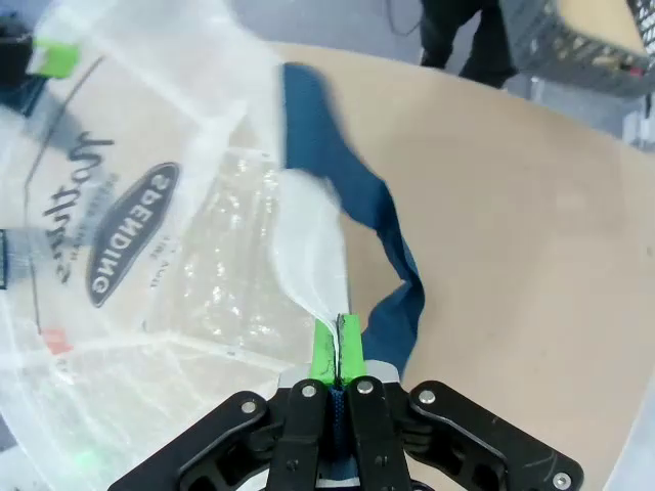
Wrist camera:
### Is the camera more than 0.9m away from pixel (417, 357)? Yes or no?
no

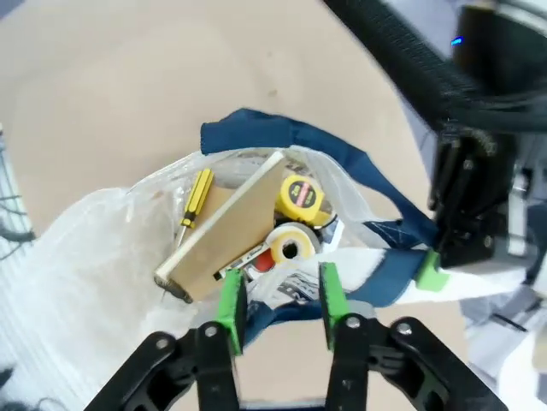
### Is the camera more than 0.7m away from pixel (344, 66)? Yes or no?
no

